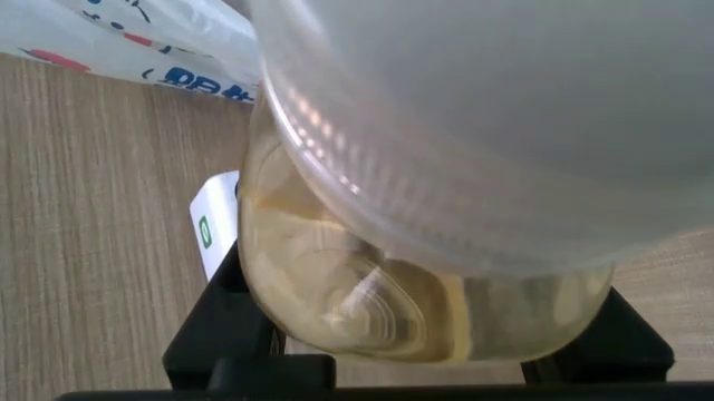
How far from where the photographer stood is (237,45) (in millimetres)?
180

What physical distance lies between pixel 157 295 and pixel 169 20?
14.7 centimetres

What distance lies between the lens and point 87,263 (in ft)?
0.638

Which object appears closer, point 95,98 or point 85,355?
point 85,355

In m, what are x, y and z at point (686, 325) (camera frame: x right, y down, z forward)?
(0.249, 0.095, 0.273)

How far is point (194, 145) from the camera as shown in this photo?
0.246m

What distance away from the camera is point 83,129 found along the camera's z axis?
215 millimetres

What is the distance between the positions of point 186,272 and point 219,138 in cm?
9.6

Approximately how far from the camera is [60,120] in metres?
0.210

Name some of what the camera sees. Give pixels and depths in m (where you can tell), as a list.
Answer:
- scanner (214,226): 0.192 m
- jar (424,291)

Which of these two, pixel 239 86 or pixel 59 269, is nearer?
pixel 59 269

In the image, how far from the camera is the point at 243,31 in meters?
0.175

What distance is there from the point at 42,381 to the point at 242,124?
0.185 meters

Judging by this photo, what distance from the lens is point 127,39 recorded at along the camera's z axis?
190 millimetres

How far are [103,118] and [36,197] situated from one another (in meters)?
0.059

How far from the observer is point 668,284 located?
10.98 inches

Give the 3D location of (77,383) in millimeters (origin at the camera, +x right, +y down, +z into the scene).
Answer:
(-137, 91, 178)

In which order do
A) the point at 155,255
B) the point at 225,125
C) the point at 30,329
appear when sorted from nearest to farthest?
the point at 30,329 < the point at 155,255 < the point at 225,125
